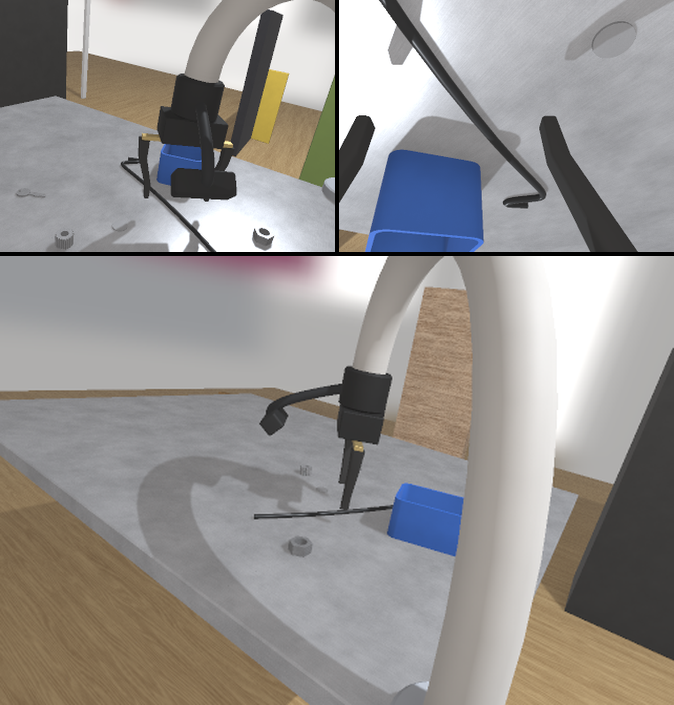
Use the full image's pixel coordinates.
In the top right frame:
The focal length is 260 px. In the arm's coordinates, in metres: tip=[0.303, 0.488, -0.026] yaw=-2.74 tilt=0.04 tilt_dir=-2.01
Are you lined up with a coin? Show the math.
Coin: at (614, 39)
Going straight down, the gripper lands at: (457, 83)
Error right in the picture ≈ 0.085 m
Error up in the picture ≈ 0.030 m
Picture right, in the arm's axes = (cos(yaw), sin(yaw)) = (cos(-2.74), sin(-2.74)) = (-0.920, -0.391)
Picture up, in the arm's axes = (-sin(yaw), cos(yaw)) = (0.391, -0.920)
Move = error right * picture right + error up * picture up = 0.085 * (-0.920, -0.391) + 0.030 * (0.391, -0.920) = (-0.066, -0.061) m
Target = tip + move = (0.303, 0.488) + (-0.066, -0.061) = (0.237, 0.427) m
Length of the move = sqrt((-0.066)^2 + (-0.061)^2) = 0.090 m
Lined up (within 0.02 m)? 0.090 >= 0.02, so no
